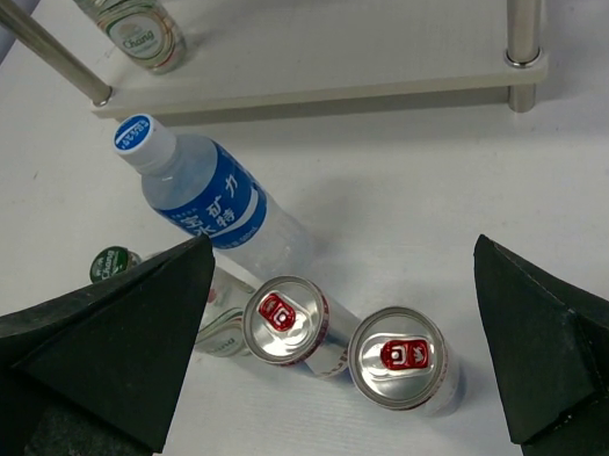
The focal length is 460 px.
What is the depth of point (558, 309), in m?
0.086
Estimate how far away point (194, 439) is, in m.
0.382
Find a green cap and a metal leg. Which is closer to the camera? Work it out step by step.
Green cap: at (111, 260), depth: about 27.6 cm
Metal leg: at (527, 7), depth: about 33.2 cm
Depths: 27.6 < 33.2
Answer: green cap
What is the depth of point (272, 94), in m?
0.450
